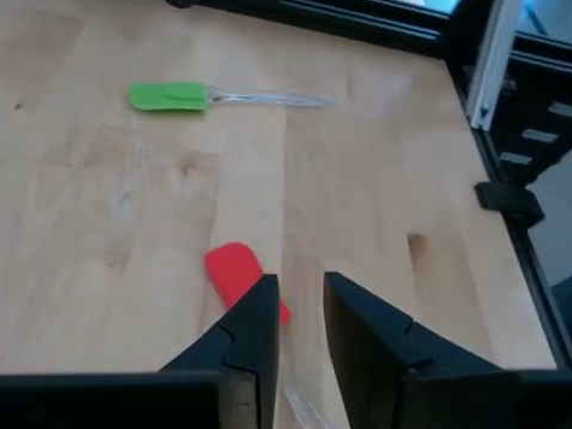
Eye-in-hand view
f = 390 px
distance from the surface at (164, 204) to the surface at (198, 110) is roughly 0.097m
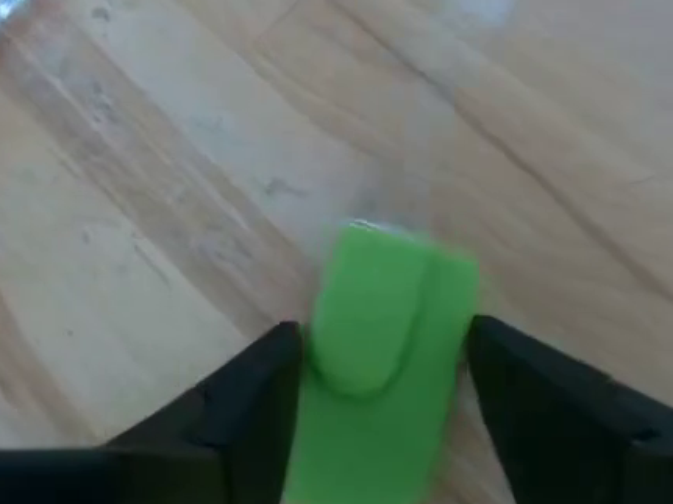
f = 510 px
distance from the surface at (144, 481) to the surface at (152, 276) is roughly 0.072m
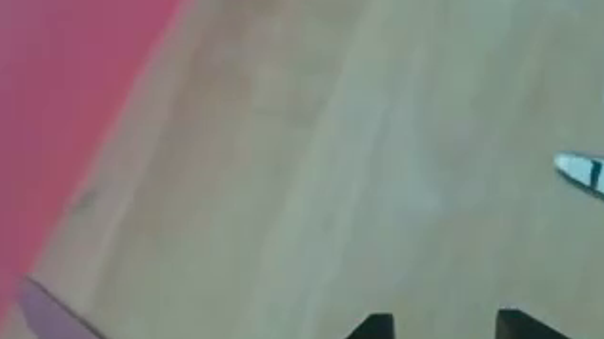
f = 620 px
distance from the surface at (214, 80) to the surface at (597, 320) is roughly 0.142m
